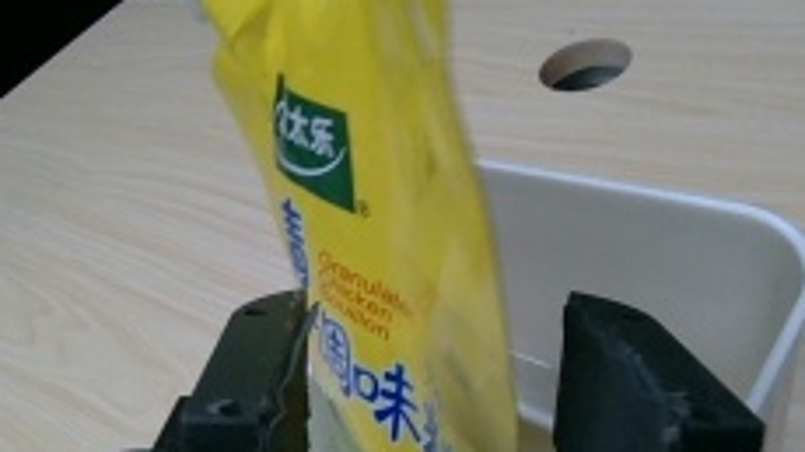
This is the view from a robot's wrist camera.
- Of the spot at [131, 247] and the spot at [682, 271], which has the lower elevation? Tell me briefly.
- It's the spot at [131, 247].
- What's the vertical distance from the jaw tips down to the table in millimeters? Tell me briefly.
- The tips are 153 mm up.
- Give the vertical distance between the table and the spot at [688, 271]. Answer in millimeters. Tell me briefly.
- It's 69 mm up.
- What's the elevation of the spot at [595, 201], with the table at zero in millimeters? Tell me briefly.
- It's 86 mm up.
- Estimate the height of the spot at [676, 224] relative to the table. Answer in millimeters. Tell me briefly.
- It's 84 mm up.
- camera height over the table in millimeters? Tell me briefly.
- It's 238 mm up.
